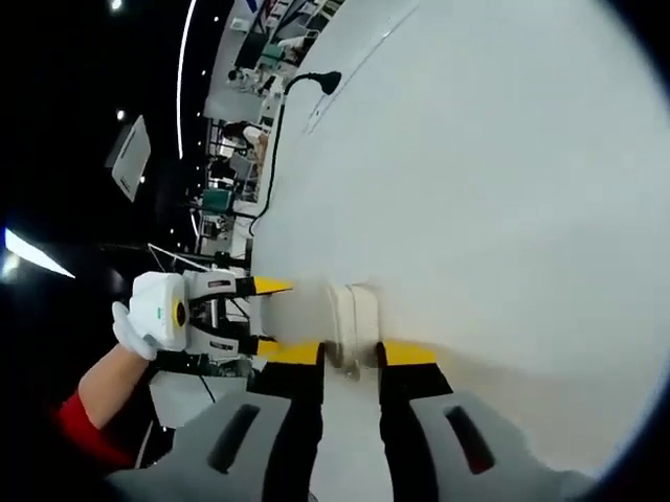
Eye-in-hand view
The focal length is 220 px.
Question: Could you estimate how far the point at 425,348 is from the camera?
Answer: 4 inches.

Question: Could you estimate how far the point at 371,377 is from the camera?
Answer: 5 inches.

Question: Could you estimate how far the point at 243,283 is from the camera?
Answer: 9 inches.

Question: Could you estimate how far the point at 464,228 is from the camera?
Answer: 4 inches.

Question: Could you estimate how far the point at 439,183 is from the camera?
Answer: 4 inches.

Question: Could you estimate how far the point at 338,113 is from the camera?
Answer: 9 inches.

